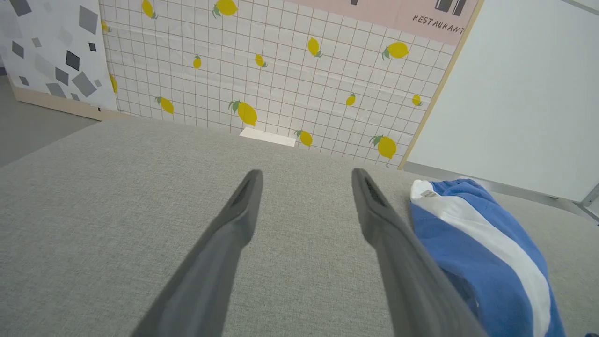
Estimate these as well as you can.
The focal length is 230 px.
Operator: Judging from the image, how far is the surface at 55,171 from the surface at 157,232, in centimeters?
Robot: Around 17.7cm.
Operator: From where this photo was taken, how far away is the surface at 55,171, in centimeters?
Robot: Around 26.8cm.
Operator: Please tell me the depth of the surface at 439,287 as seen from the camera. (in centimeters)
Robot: Around 5.6cm.
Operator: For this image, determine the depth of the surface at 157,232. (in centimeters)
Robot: Around 21.9cm.
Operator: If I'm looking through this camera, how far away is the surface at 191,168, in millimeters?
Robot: Around 312mm.
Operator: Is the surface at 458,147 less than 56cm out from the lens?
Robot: No.
